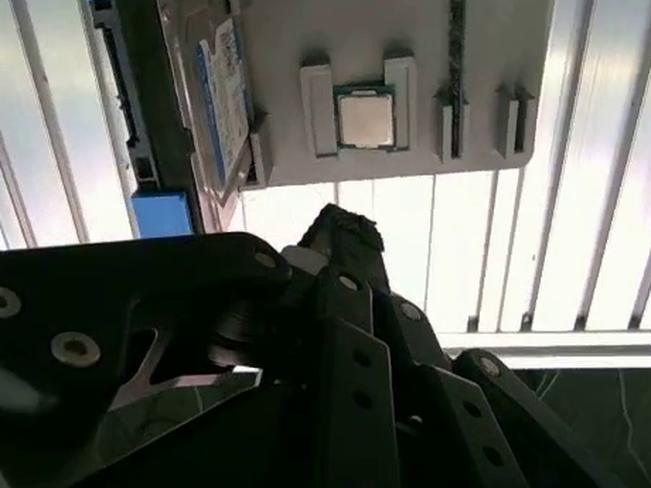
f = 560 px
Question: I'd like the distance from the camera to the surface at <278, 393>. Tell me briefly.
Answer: It's 3.5 inches away.

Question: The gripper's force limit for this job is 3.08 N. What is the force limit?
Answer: The gripper's force limit is 3.08 N.

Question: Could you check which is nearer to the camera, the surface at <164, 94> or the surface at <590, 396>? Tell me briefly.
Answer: Going with the surface at <164, 94>.

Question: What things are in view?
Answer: Black gripper, processor chip, grey holder, hard drive, ridged metal surface

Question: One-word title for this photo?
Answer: Gripper

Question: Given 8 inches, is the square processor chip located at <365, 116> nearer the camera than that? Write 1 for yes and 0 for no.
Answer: 0

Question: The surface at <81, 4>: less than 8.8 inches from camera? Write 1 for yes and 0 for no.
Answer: 0

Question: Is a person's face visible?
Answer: No, there is no face in view.

